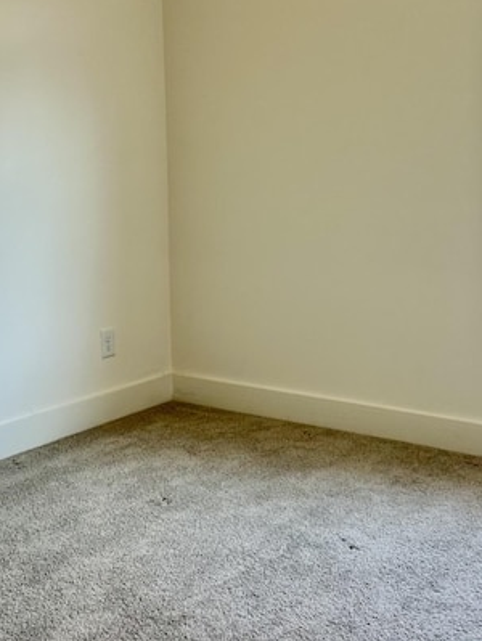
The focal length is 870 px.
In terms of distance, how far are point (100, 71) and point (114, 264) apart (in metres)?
0.84

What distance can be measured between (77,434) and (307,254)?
4.13 ft

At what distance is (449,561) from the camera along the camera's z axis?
2.59 metres

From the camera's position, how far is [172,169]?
13.5 feet

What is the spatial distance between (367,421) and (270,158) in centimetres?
122

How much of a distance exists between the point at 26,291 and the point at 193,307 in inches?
35.6

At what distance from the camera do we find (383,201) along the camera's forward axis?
3.52m

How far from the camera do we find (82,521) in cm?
291

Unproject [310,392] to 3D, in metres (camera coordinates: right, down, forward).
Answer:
(0.31, 0.32, 3.86)

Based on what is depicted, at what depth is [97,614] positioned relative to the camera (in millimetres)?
2325

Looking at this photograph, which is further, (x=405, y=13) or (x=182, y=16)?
(x=182, y=16)

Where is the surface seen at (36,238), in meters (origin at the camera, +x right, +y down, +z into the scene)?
(-0.83, -0.33, 3.56)

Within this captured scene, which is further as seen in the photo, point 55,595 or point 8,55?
point 8,55

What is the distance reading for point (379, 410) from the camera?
12.0ft

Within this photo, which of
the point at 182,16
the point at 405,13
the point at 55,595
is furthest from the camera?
the point at 182,16

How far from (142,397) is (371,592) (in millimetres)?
1948

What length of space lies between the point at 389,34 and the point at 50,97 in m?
1.38

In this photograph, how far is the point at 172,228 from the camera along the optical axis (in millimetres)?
4177

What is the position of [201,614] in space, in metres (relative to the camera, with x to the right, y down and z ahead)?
(-0.10, 0.78, 2.31)

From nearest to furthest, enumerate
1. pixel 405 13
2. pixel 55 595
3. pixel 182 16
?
1. pixel 55 595
2. pixel 405 13
3. pixel 182 16

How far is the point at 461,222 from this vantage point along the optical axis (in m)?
3.35

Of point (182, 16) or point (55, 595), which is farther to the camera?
point (182, 16)

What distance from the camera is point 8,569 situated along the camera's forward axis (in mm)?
2583
